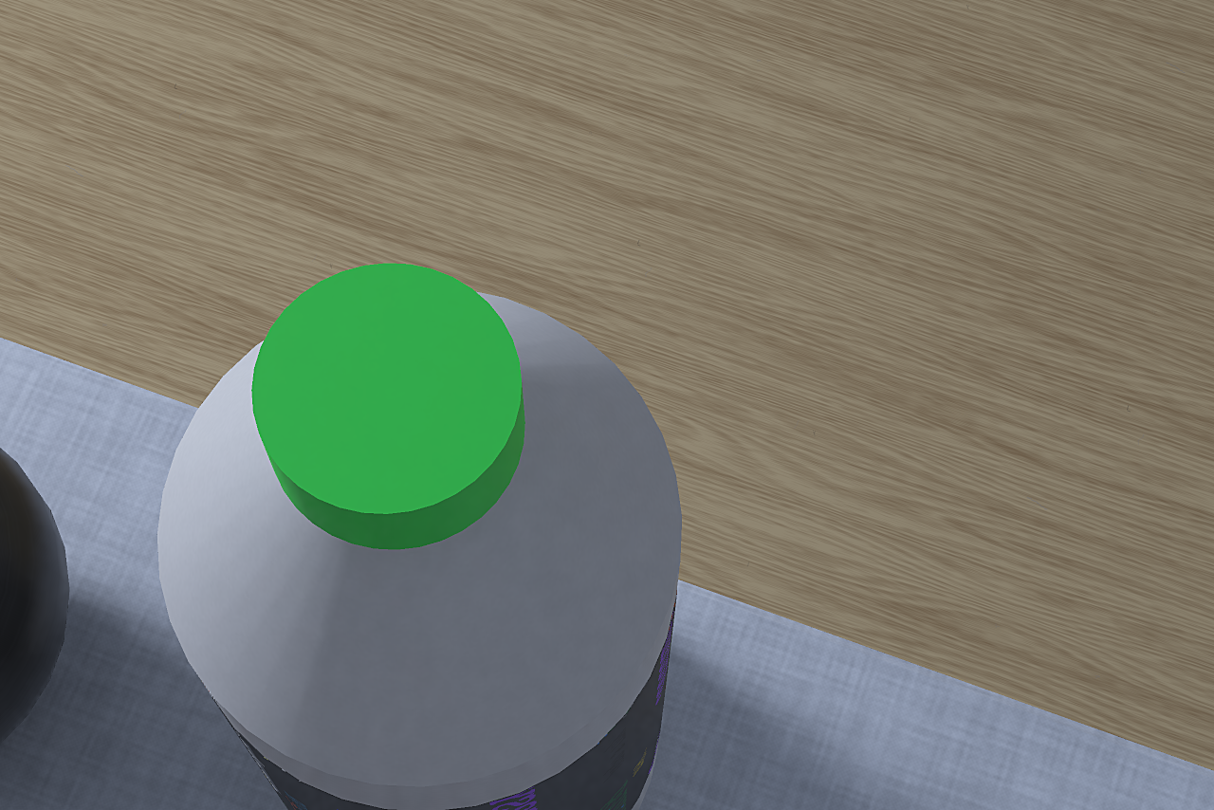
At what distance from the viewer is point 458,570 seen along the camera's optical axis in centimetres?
26.2

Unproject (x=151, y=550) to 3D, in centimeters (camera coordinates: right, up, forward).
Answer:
(-8.5, -2.7, 41.3)

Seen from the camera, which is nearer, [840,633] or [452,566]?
[452,566]

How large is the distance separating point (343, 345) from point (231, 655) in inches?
2.07

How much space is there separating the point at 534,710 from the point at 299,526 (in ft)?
0.13

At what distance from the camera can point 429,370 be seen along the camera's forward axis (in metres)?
0.25

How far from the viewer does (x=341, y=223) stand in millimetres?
1347

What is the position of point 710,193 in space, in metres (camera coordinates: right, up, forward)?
(0.063, 0.129, 1.355)

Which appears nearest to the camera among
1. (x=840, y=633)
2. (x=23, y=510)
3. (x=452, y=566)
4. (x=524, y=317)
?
(x=452, y=566)

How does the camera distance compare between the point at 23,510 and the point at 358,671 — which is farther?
the point at 23,510

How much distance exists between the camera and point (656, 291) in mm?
1332

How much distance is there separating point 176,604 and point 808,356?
1.05 metres

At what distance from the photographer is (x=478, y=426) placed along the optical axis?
0.24m

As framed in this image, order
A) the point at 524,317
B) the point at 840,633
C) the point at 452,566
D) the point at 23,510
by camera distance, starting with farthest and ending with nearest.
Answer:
the point at 840,633 → the point at 23,510 → the point at 524,317 → the point at 452,566

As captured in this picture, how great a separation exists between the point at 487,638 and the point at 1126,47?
1201mm

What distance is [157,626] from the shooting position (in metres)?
0.41

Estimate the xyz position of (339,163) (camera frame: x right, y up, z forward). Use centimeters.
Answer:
(-16.4, 14.8, 136.2)

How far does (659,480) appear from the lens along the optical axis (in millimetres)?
292

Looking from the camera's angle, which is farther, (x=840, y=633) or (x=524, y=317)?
(x=840, y=633)

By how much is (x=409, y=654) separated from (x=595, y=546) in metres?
0.03

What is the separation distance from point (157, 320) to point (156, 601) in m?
0.94

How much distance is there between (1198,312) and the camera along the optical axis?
132.9cm

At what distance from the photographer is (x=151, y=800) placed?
39.6cm
